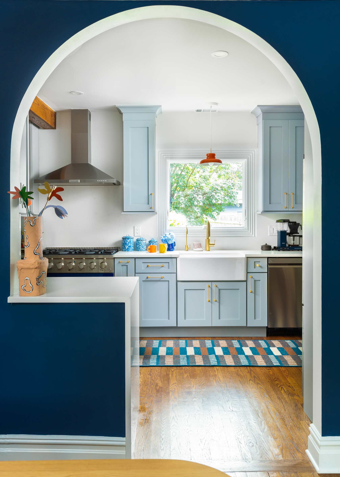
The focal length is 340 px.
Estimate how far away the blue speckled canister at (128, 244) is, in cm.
416.0
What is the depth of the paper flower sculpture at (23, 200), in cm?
177.5
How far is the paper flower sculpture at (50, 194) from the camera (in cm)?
182.4
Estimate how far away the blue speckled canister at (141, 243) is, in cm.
416.4
